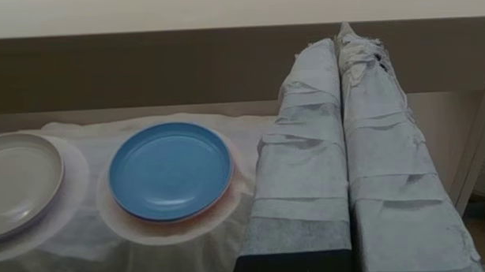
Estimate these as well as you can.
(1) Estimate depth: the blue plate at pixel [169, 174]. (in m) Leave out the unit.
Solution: 0.843
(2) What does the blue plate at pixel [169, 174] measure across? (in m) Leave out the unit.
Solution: 0.198
